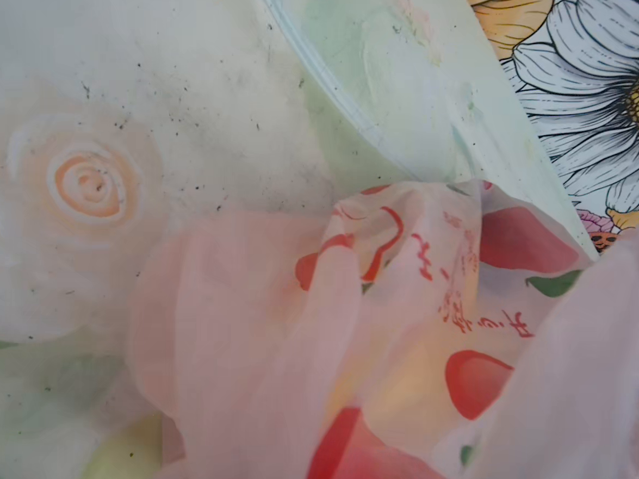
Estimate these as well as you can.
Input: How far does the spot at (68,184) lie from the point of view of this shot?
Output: Approximately 0.130 m.
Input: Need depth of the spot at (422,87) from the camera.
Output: The depth is 0.357 m.
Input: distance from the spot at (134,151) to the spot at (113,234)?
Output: The distance is about 0.037 m.
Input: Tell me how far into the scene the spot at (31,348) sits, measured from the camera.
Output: Around 0.112 m.
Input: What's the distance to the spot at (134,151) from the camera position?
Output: Depth: 0.152 m.
